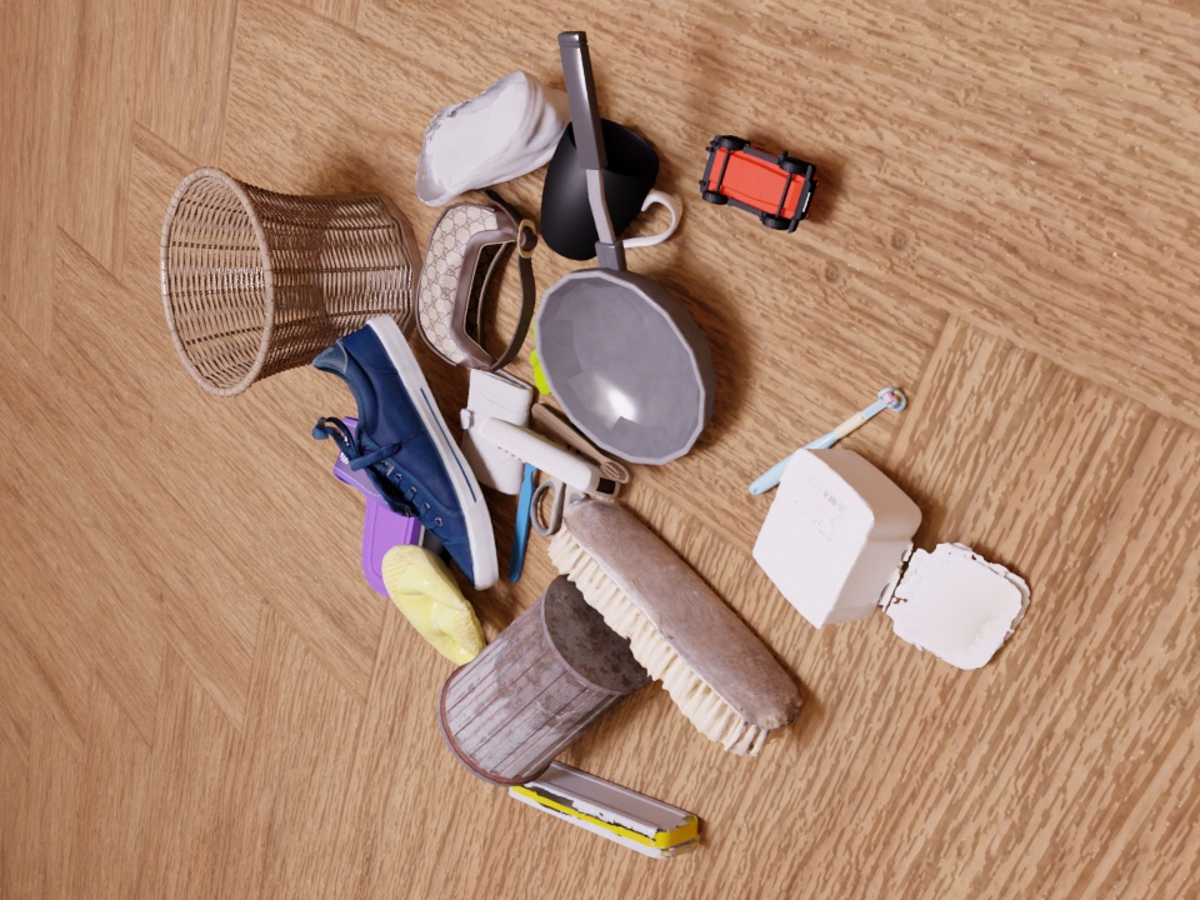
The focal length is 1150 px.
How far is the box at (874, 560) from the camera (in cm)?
81.7
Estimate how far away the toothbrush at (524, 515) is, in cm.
113.4
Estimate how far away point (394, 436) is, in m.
1.079
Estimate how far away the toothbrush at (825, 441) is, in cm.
87.1
